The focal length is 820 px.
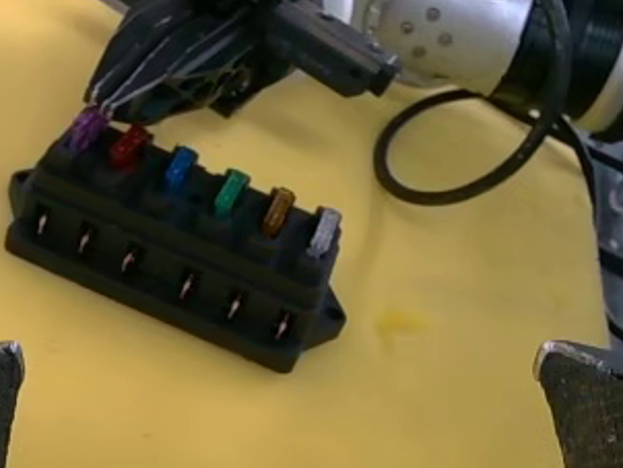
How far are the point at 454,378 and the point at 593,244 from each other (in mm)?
133

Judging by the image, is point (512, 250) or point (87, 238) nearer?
point (87, 238)

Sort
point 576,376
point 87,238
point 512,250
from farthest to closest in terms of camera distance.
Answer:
point 512,250 > point 87,238 > point 576,376

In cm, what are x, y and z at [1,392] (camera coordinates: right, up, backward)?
(-3.7, -1.9, -9.2)

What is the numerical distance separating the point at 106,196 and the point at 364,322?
10.0 cm

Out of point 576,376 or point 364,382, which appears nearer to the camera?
point 576,376

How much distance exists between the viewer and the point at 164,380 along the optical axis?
0.230m

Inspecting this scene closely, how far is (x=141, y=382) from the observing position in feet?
0.741

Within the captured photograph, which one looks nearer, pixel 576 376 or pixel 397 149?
pixel 576 376

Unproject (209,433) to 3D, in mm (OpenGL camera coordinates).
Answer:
(-29, -56, -222)

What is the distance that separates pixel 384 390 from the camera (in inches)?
10.29

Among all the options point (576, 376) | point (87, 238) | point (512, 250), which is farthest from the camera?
point (512, 250)

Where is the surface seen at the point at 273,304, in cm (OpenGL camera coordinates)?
(-1.2, -2.1, -23.8)

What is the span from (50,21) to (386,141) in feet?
0.500

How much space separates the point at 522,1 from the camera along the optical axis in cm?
36.4

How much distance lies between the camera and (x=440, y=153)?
382 mm

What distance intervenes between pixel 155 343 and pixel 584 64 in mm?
233

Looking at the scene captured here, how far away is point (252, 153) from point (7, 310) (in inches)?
5.10

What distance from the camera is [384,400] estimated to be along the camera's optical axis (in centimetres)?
25.8

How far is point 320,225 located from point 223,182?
32mm

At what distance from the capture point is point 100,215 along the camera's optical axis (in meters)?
0.233

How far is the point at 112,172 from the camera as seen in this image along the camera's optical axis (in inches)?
9.33

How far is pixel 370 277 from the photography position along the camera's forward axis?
298mm
